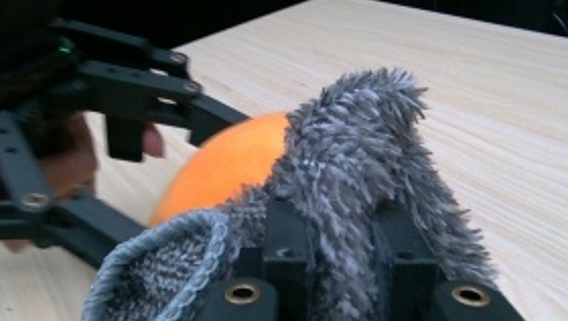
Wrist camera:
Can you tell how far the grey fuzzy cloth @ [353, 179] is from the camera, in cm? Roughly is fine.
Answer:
That's 9 cm.
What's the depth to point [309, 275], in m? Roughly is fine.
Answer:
0.07 m, roughly.
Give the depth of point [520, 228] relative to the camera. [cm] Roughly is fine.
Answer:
The depth is 26 cm.
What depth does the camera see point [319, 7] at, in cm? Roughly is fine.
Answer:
That's 69 cm.
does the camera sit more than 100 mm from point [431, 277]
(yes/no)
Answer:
no
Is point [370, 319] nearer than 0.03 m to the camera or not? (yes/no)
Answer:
no
